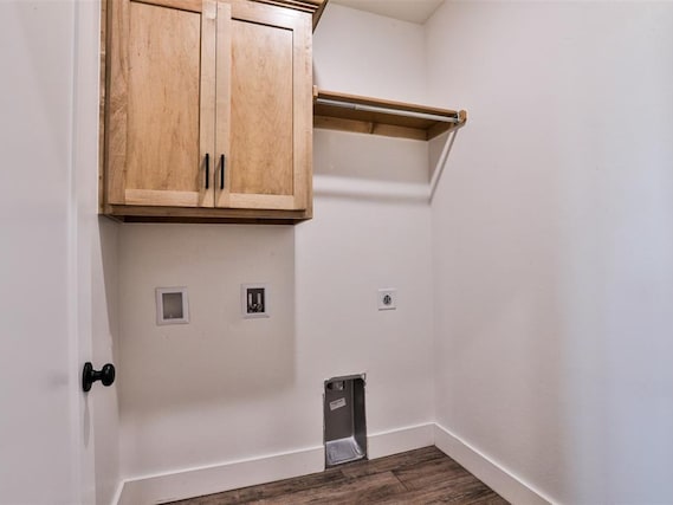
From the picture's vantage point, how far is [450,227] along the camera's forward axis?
1945 mm

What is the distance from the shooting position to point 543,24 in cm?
140

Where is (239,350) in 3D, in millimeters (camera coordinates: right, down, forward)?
(-490, 494, 1729)

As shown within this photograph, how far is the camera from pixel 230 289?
67.6 inches

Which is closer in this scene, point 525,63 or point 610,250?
point 610,250

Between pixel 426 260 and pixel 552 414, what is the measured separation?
3.23 feet

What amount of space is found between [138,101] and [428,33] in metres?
1.73

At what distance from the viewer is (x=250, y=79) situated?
1.38m

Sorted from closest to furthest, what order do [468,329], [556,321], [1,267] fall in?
[1,267]
[556,321]
[468,329]

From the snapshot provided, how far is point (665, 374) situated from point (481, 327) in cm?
73

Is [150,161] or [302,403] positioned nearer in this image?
[150,161]

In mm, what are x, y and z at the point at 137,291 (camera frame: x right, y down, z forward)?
(-920, 180, 1579)

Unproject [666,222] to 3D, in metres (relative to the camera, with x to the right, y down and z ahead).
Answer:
(0.98, -0.09, 1.04)

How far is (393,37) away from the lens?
207cm

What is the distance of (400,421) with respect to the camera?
2020mm

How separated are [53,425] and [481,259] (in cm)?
170

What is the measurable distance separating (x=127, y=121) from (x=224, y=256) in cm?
71

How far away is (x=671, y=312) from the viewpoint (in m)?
1.04

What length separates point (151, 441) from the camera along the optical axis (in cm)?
159

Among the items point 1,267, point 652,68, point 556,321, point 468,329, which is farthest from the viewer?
point 468,329

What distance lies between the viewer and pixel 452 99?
6.33ft

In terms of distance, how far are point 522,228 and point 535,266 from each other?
0.57 ft

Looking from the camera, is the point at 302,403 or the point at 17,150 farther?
the point at 302,403
